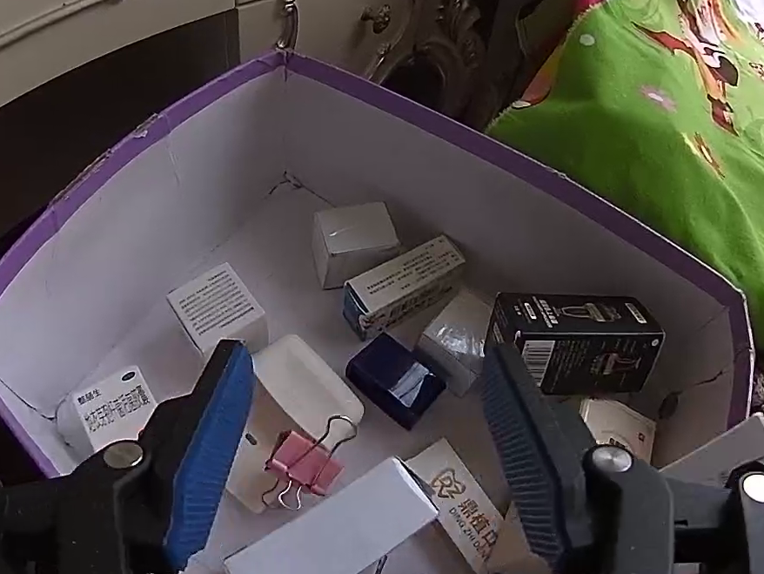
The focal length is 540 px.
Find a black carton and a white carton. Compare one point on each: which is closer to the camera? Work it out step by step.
Black carton: at (579, 341), depth ≈ 23.0 cm
White carton: at (351, 239), depth ≈ 30.9 cm
Compare the depths: 23.0 < 30.9
Answer: black carton
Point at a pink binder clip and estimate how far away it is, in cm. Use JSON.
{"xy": [298, 460], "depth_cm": 23.9}
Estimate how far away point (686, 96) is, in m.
0.30
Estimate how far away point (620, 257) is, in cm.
25.9
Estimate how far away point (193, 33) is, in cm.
34.0
